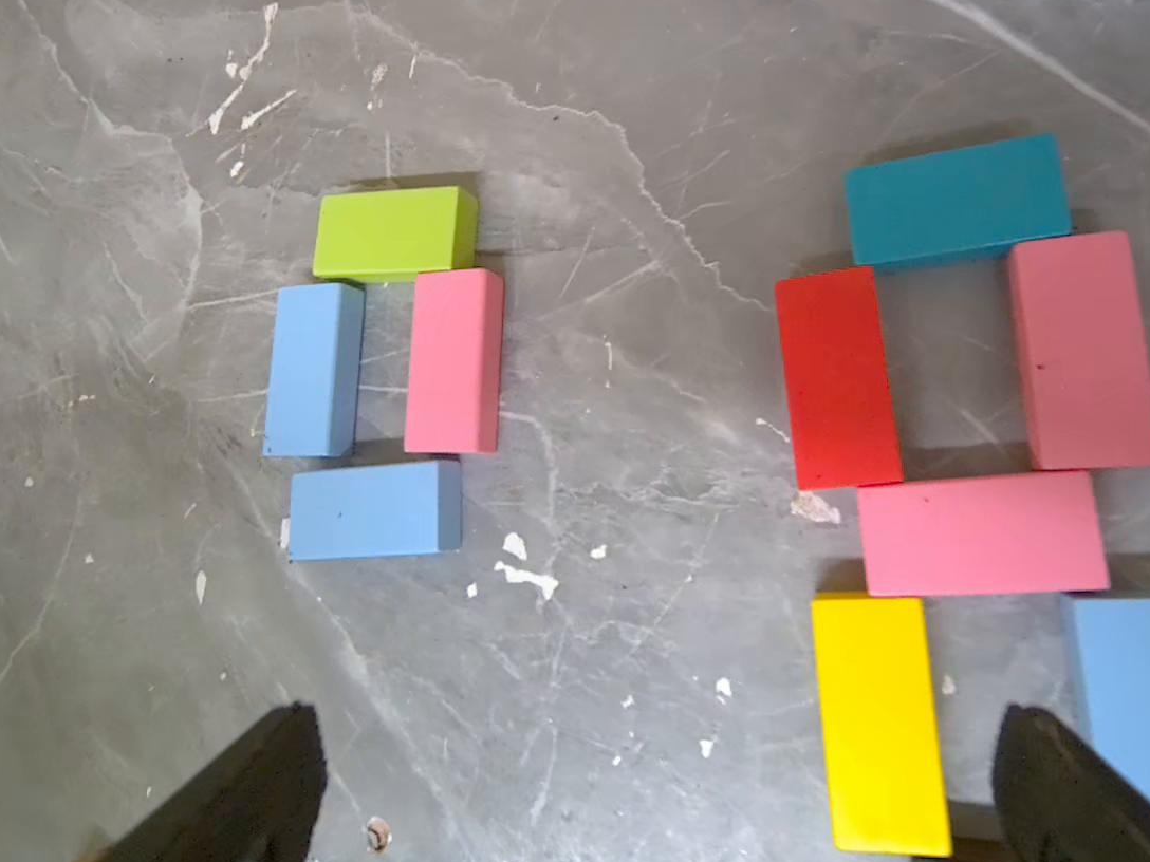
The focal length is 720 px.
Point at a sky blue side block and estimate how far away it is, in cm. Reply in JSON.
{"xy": [314, 364], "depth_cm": 26.1}
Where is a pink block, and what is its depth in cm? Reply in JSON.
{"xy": [976, 536], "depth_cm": 19.3}
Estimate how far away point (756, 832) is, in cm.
20.9
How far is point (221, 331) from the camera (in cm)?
29.0
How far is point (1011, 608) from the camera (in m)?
0.201
